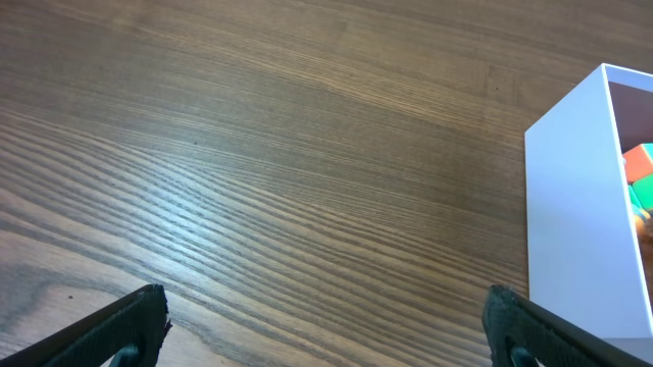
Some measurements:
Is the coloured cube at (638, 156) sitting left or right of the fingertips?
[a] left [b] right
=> [b] right
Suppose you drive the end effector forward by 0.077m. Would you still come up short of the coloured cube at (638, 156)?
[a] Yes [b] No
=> [a] Yes
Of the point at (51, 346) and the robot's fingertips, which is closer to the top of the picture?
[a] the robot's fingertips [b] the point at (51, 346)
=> [a] the robot's fingertips
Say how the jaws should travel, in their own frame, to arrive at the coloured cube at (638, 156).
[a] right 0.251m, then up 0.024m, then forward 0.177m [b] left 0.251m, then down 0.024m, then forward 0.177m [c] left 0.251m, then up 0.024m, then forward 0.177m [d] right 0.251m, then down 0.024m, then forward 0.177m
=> [d] right 0.251m, then down 0.024m, then forward 0.177m
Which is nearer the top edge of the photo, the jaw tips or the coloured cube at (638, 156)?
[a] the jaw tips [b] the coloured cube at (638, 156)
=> [b] the coloured cube at (638, 156)
